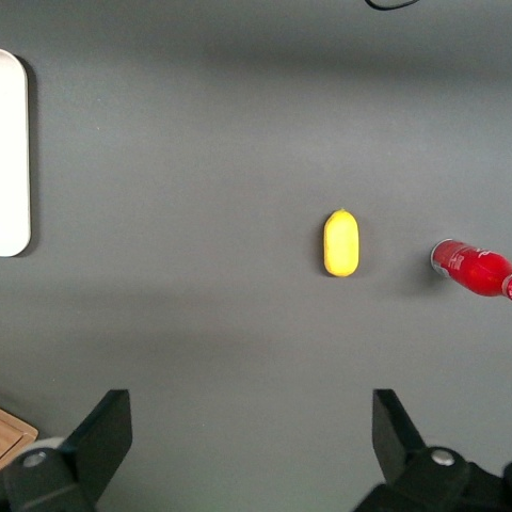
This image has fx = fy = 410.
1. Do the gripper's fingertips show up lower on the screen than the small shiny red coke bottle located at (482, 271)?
Yes
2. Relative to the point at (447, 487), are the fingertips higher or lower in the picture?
Higher
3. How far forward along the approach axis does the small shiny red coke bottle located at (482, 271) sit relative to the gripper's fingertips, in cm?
About 29.4 cm
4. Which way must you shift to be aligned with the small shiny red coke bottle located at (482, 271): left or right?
Right
